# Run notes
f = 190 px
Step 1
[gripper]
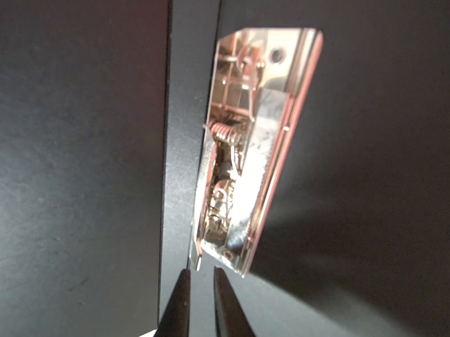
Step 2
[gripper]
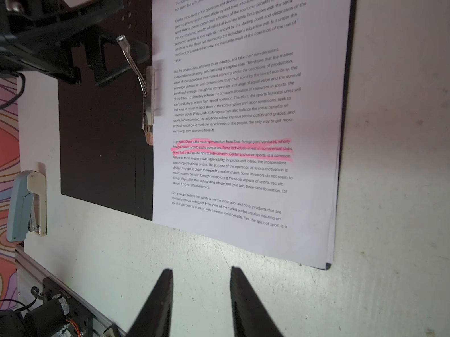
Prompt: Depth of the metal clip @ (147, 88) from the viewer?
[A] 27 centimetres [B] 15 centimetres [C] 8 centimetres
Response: [A]

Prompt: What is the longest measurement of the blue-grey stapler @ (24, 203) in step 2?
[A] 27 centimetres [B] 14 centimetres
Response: [B]

